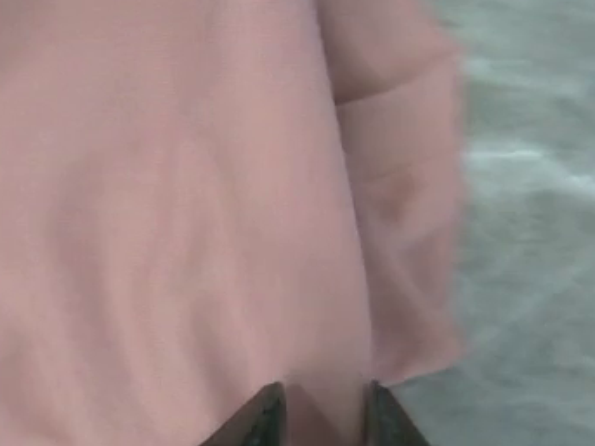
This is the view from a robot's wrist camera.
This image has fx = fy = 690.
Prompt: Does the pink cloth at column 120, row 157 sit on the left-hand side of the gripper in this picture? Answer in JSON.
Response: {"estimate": true}

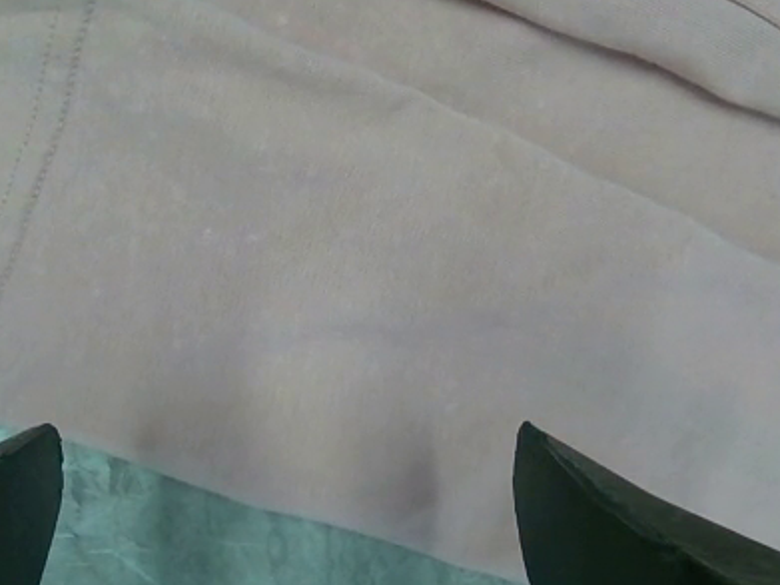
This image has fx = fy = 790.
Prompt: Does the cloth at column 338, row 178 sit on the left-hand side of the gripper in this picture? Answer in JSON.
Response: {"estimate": false}

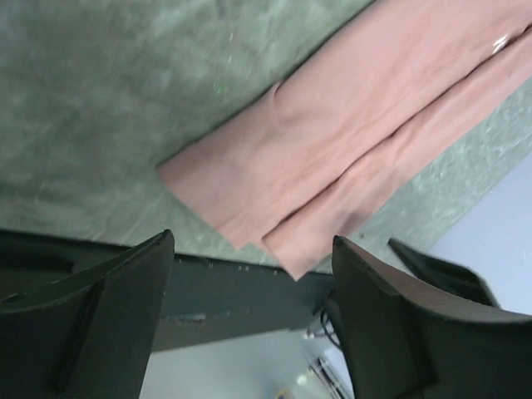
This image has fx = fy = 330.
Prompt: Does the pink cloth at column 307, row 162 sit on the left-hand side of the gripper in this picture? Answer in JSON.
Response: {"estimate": false}

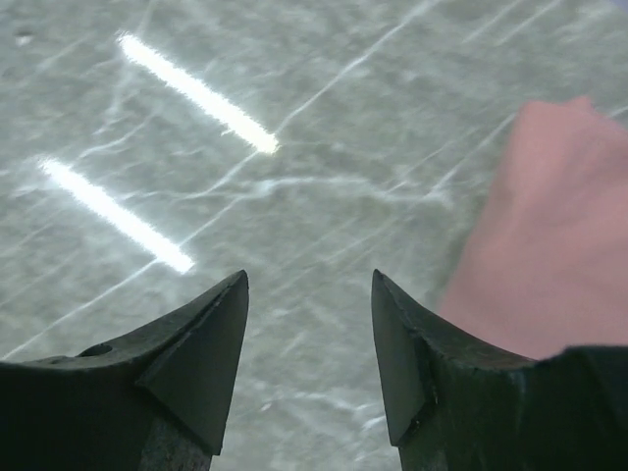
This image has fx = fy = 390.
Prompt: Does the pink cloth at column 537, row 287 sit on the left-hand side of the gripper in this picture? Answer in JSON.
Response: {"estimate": false}

